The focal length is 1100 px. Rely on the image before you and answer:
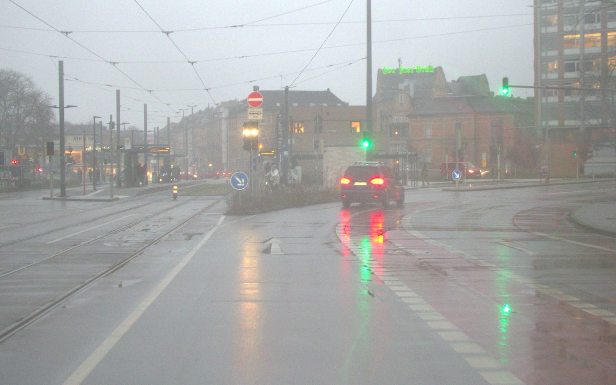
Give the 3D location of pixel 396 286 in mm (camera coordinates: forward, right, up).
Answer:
(14474, 1189, -1287)

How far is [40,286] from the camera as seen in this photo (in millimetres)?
14400

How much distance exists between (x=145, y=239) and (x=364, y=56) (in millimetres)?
10967

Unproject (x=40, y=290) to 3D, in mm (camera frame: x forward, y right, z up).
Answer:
(13829, -3344, -1273)

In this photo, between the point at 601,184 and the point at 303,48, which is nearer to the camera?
the point at 601,184

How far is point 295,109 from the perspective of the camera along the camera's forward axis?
4132 centimetres

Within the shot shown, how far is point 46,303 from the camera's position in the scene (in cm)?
1245

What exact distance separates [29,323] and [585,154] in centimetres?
1517

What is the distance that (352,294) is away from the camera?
37075 mm

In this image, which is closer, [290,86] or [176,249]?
[176,249]

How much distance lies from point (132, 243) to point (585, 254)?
58.6ft

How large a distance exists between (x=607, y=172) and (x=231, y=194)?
16.6m

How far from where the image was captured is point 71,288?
560 inches

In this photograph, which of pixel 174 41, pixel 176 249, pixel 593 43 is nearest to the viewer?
pixel 593 43

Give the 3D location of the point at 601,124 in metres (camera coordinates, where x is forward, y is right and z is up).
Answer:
(23.13, 6.22, 1.33)

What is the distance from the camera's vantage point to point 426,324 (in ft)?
36.5

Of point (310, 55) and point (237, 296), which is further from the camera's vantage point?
point (310, 55)

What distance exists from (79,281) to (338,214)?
22562mm

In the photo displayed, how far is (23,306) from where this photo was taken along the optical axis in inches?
488

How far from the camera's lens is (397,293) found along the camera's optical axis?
13.6m

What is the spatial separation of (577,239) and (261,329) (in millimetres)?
15765

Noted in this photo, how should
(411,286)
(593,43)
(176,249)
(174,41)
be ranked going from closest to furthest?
1. (411,286)
2. (593,43)
3. (176,249)
4. (174,41)

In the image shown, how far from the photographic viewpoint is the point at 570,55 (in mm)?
23065
